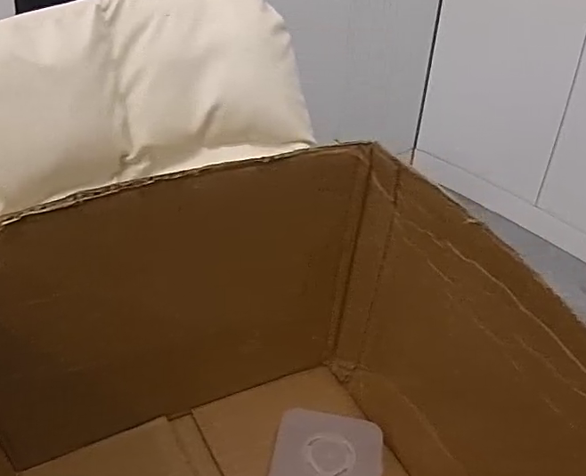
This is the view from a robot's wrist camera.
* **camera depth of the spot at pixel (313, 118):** 1.305 metres
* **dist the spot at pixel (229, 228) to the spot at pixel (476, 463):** 0.226 metres
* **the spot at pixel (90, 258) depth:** 0.304 metres
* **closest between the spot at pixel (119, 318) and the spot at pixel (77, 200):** the spot at pixel (77, 200)
